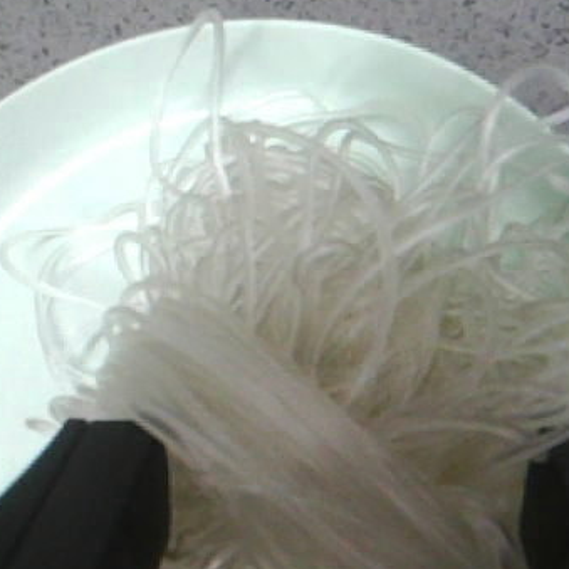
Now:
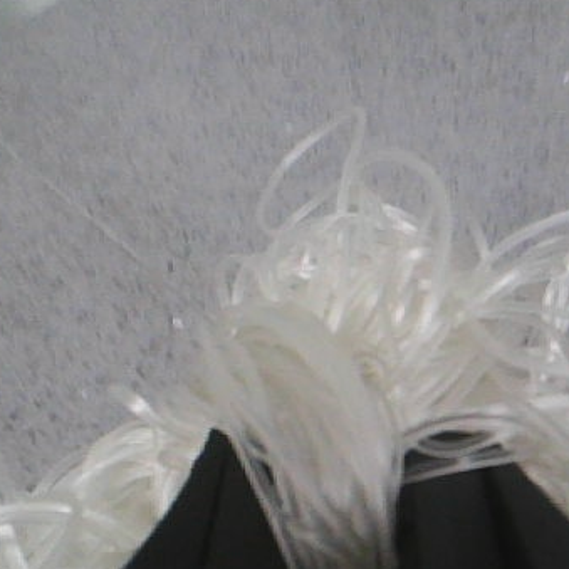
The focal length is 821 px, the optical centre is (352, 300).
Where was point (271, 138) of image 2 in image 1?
out of view
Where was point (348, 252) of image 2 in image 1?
moved
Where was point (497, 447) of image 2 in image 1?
moved
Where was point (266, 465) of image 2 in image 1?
moved
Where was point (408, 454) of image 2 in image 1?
moved
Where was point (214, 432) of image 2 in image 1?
on the gripper
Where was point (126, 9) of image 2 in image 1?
out of view
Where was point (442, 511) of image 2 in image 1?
on the gripper
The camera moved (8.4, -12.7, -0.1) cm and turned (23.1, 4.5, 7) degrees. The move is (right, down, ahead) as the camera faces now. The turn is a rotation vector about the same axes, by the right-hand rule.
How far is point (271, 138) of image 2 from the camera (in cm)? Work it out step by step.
Same point in image 1: out of view, so can't triangulate
Depth ≈ 36.8 cm
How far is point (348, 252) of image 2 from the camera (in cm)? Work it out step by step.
Same point in image 1: it moved, so can't triangulate
Depth ≈ 14.3 cm
